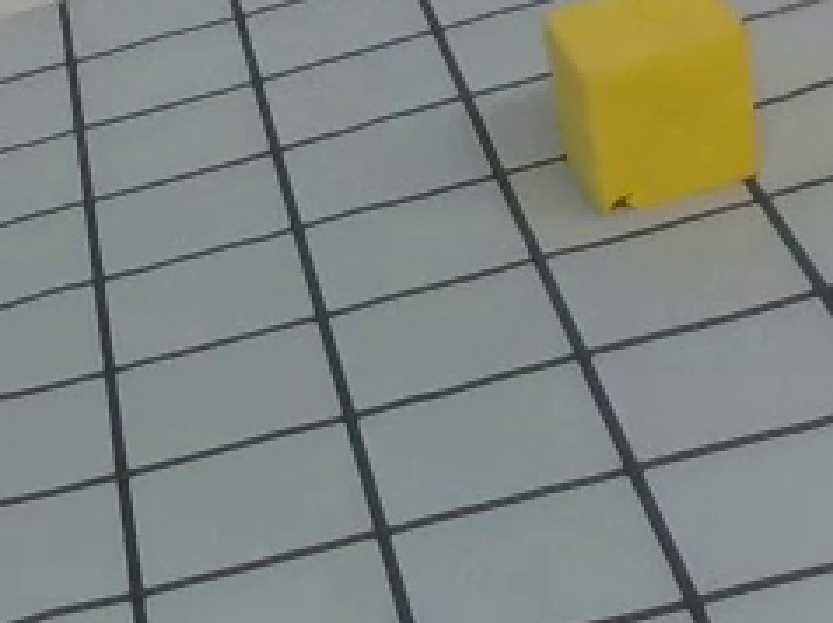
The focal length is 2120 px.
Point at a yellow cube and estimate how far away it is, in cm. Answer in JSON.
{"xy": [656, 54], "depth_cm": 44.4}
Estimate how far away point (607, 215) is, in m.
0.47
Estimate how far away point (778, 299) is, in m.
0.43
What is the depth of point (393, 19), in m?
0.56
